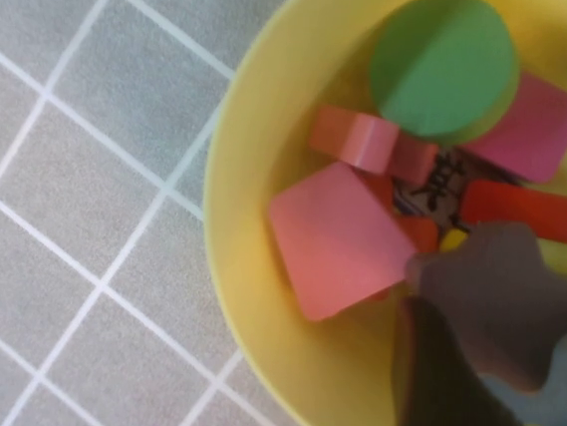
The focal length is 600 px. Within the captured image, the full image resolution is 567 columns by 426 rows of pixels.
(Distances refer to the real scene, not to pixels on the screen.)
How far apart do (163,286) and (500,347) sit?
0.351ft

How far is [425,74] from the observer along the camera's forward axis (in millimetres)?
152

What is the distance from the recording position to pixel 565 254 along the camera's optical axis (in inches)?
6.23

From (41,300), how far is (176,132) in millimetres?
72

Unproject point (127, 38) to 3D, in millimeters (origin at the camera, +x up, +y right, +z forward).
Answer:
(53, -48, 185)

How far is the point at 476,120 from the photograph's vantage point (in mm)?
150

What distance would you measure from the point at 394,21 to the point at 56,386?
0.154 meters

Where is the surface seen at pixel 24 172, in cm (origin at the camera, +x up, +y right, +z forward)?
(1.3, -8.4, 19.6)

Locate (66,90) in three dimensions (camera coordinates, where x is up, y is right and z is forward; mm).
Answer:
(38, -68, 191)

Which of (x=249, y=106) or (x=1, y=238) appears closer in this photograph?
(x=249, y=106)

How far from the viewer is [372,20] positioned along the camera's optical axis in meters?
0.153

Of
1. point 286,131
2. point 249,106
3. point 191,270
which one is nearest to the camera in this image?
point 249,106

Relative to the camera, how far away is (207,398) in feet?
0.615

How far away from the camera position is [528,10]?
0.154 m

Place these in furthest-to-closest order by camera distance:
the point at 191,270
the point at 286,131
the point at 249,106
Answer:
1. the point at 191,270
2. the point at 286,131
3. the point at 249,106

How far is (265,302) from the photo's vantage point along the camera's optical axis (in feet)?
0.493

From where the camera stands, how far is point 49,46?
0.191 metres

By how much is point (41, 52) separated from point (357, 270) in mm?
121

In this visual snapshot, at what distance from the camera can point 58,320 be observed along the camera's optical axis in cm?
19.7

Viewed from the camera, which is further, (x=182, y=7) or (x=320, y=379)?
(x=182, y=7)

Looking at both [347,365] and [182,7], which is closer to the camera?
[347,365]

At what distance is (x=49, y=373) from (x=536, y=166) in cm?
16.2
